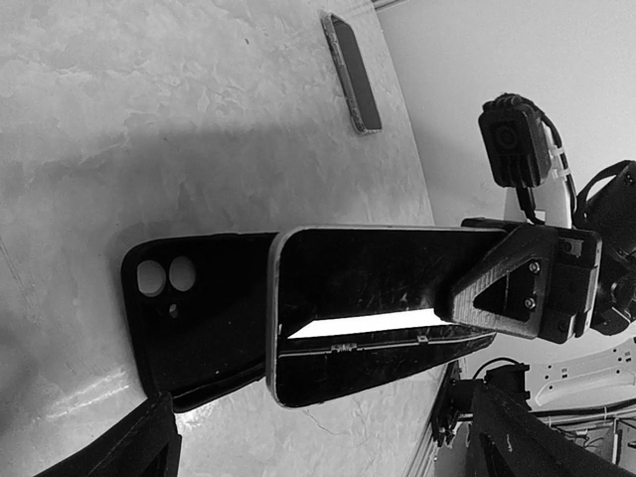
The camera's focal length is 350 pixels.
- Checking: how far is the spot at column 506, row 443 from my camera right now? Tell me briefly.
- The spot at column 506, row 443 sits about 70mm away.
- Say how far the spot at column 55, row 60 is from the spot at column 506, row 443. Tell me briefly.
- Estimated: 210mm.
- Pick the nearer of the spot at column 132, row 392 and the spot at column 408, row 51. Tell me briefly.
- The spot at column 132, row 392 is nearer the lens.
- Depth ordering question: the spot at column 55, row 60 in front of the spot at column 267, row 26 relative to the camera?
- Yes.
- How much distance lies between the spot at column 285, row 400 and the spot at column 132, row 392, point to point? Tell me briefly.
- The distance is about 66mm.
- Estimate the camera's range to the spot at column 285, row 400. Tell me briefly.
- The spot at column 285, row 400 sits about 119mm away.
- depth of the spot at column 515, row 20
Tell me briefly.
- The spot at column 515, row 20 sits about 528mm away.
